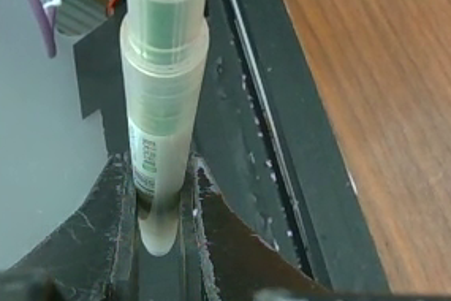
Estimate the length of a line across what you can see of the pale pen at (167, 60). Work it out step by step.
Real size ≈ 1.2 cm
Edges: (122, 60), (206, 60)
Size in the image = 206 - 122 = 84 px
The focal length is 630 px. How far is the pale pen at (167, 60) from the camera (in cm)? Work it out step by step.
Distance = focal length * real size / size in the image = 630 * 1.2 / 84 = 9.0 cm
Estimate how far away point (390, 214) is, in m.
0.284
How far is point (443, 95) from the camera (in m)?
0.286
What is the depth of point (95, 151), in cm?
42.1
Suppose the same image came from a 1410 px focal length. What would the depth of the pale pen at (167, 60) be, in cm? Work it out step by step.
Distance = focal length * real size / size in the image = 1410 * 1.2 / 84 = 20.1 cm
